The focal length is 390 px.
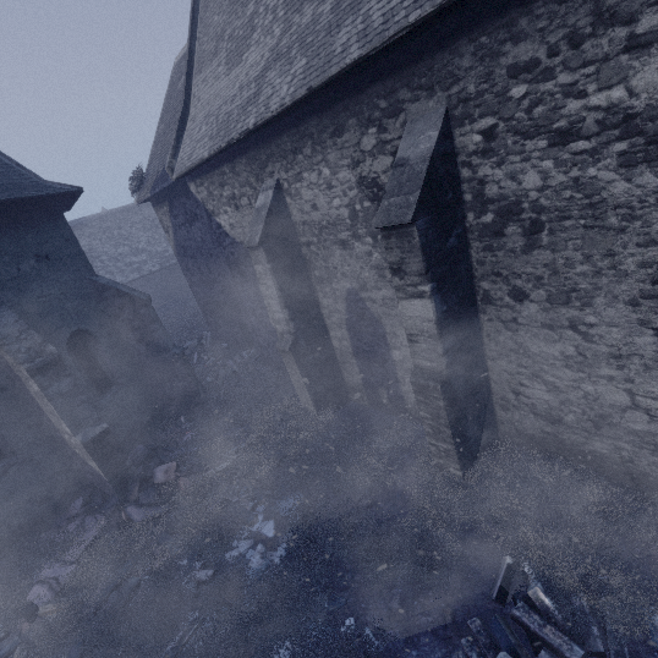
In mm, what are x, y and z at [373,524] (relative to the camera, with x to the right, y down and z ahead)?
(786, 3444, 6748)

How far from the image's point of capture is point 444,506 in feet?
20.4

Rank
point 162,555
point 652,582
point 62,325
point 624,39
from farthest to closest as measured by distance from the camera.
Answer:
point 62,325 > point 162,555 > point 652,582 > point 624,39

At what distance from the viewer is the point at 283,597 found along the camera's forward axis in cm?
565

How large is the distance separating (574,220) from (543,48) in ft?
6.12

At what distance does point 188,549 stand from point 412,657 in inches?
170

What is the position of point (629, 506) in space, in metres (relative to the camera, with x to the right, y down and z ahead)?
(4.43, 2.64, 5.68)

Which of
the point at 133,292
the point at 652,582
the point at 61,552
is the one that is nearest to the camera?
the point at 652,582

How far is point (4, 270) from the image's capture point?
869 centimetres

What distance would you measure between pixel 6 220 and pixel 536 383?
11.5 metres

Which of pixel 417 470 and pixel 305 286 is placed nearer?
pixel 417 470

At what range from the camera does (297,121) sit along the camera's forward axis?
746 cm

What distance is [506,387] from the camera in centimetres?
657

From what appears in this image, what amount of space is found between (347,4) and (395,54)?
125 cm

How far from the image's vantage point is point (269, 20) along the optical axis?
8.22 meters

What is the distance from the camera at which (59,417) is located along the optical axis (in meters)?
8.17

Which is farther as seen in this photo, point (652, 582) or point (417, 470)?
point (417, 470)

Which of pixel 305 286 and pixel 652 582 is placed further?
pixel 305 286

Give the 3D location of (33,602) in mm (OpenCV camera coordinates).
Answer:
(-5559, 5156, 7137)

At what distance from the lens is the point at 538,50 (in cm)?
432

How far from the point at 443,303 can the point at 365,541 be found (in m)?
3.93

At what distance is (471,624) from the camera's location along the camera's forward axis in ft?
15.5

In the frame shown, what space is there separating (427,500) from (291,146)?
6.99 m
